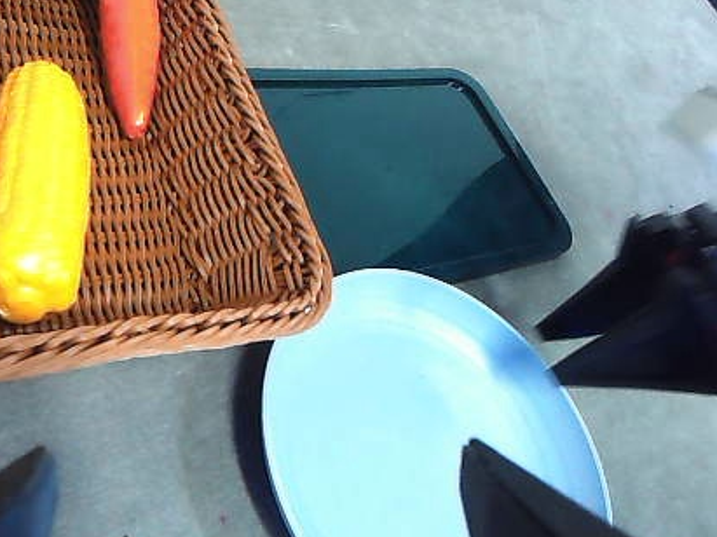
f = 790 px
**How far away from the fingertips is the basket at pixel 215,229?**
27 cm

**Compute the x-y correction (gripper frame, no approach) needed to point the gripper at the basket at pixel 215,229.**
left by 2 cm and down by 4 cm

